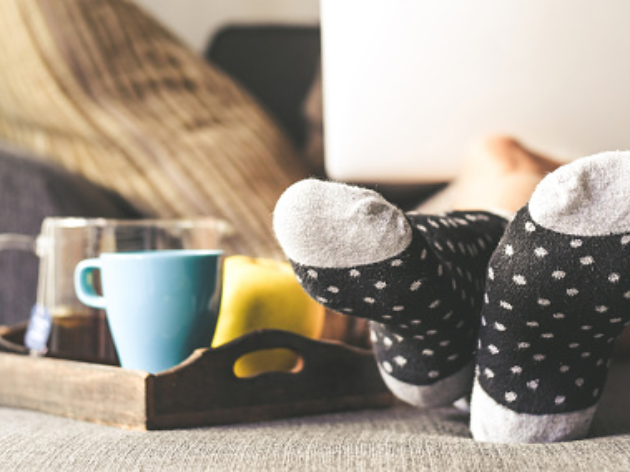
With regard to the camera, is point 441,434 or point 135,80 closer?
point 441,434

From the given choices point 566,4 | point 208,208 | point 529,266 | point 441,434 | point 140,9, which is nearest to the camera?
point 529,266

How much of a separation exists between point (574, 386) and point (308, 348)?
214mm

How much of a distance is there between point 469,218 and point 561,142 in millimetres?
261

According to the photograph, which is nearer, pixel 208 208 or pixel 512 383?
pixel 512 383

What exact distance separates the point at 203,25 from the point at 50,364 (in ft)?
3.48

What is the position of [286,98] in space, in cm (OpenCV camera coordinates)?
(-4, -22, 137)

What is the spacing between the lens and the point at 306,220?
1.48 feet

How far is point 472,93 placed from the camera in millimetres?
787

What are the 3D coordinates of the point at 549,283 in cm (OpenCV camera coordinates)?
(13, 3, 46)

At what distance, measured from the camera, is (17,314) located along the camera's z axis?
0.90 m

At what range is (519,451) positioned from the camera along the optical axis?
1.62 feet

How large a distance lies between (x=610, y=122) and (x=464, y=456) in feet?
1.44

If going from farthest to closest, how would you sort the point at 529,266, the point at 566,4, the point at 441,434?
the point at 566,4, the point at 441,434, the point at 529,266

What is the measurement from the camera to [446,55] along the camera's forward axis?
2.58 ft

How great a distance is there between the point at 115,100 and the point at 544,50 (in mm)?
496

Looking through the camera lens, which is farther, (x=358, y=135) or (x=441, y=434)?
(x=358, y=135)

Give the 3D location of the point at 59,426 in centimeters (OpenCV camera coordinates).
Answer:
(-18, 13, 61)

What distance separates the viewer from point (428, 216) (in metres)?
0.55

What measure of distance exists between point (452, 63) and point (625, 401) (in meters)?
0.34

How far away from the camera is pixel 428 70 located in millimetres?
786

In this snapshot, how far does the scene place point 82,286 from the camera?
0.67 meters

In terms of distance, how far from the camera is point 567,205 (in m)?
0.44
